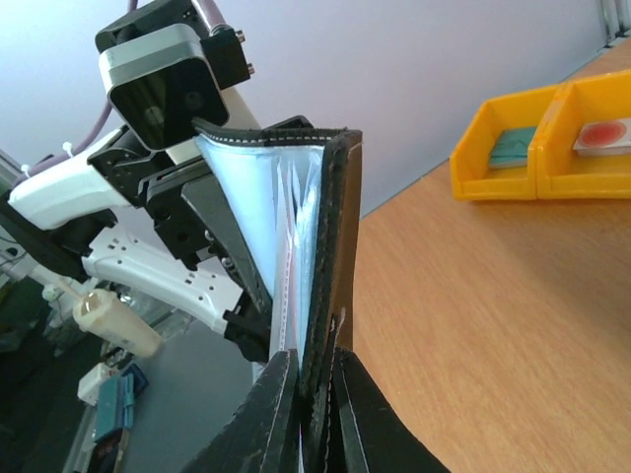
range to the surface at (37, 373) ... 358.8 centimeters
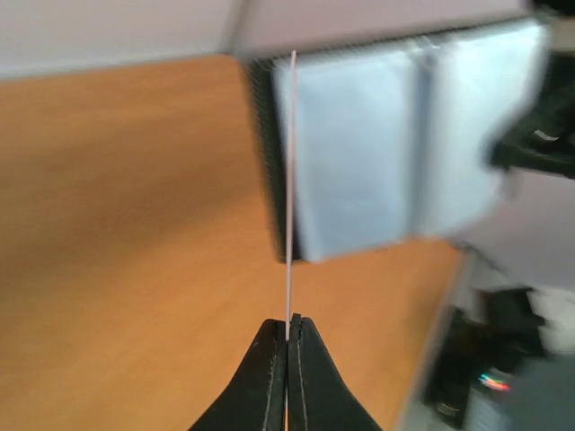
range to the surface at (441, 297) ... 59.3 centimeters
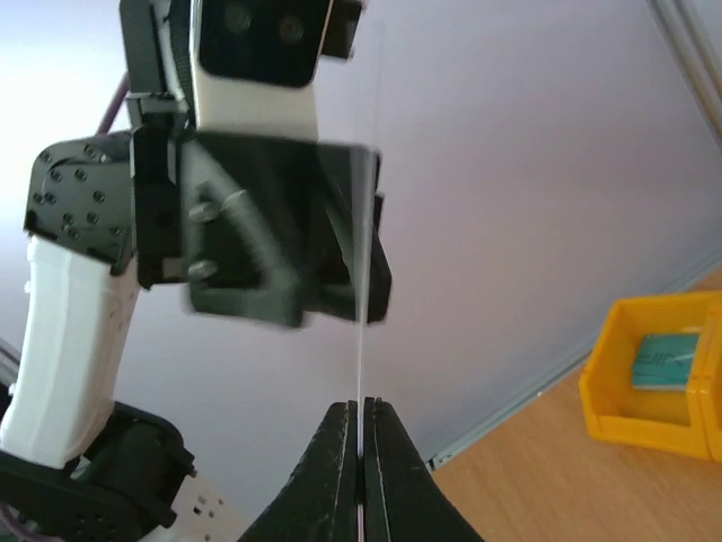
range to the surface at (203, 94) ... 15.1 centimeters
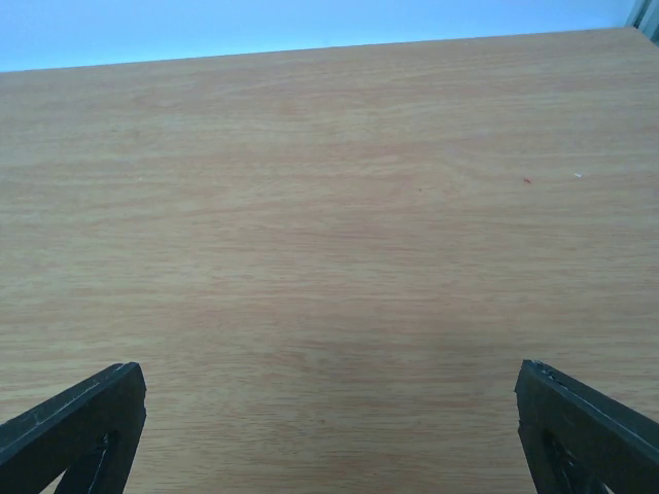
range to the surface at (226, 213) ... 23.1 centimeters
